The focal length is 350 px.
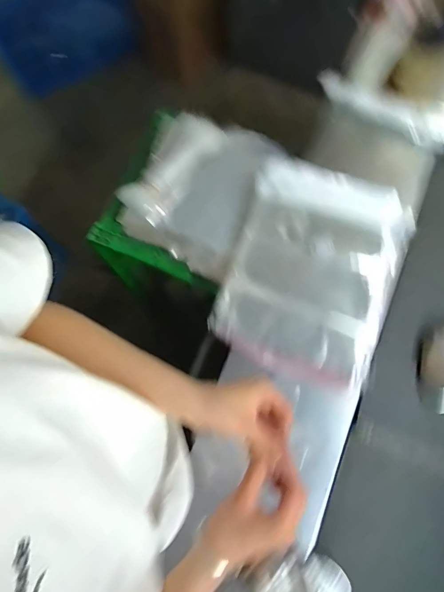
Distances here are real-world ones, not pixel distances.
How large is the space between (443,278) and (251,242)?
45.3 centimetres

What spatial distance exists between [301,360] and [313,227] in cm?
25.0

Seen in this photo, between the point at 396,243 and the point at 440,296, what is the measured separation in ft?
0.67

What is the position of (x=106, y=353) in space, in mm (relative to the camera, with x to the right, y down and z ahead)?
(-123, 61, 370)

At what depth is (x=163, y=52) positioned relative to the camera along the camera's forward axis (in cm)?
209.2

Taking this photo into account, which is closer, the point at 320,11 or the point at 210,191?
the point at 210,191

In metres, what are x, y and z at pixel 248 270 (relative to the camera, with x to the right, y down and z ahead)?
(0.051, -0.050, 0.667)

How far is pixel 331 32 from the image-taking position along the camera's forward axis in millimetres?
1846

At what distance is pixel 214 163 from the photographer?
2.629 feet

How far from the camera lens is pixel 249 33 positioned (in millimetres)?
2016

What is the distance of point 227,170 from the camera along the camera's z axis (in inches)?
32.60

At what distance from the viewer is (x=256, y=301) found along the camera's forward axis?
2.152 feet

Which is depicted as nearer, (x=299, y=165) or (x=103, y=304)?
(x=299, y=165)

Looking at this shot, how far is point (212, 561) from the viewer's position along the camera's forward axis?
1.116ft

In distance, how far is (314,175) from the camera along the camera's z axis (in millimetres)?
671

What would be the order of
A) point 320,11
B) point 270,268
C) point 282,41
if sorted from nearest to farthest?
point 270,268, point 320,11, point 282,41

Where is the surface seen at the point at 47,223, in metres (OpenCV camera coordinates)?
(-0.635, -0.265, 1.272)

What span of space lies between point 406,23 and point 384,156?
0.26m

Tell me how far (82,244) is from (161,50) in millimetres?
1469

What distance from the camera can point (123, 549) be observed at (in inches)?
11.86

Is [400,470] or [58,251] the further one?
[58,251]

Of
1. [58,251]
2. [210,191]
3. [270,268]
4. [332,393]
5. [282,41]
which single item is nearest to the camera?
[332,393]

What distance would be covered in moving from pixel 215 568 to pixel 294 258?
1.601 ft
